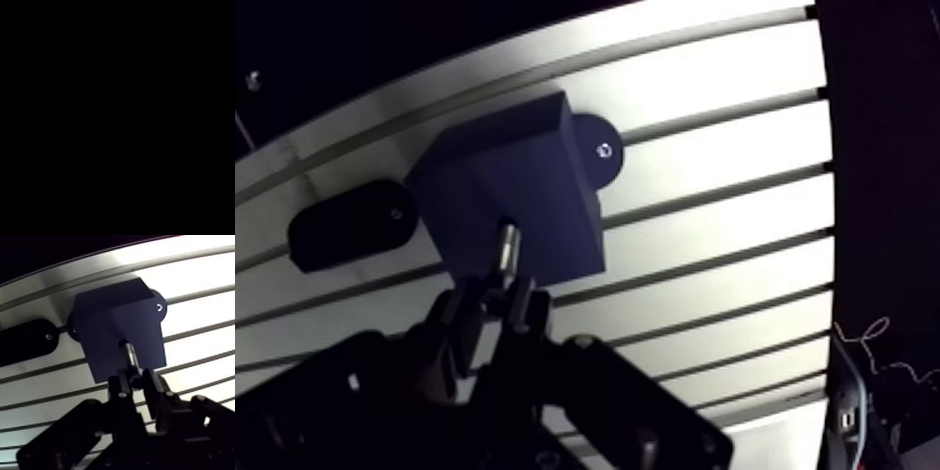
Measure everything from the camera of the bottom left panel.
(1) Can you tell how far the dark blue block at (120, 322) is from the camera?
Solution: Looking through the camera, the dark blue block at (120, 322) is about 20.8 cm away.
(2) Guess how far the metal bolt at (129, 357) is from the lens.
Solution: Looking through the camera, the metal bolt at (129, 357) is about 19.3 cm away.
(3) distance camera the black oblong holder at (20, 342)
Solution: Along the camera's viewing axis, the black oblong holder at (20, 342) is 27.1 cm out.
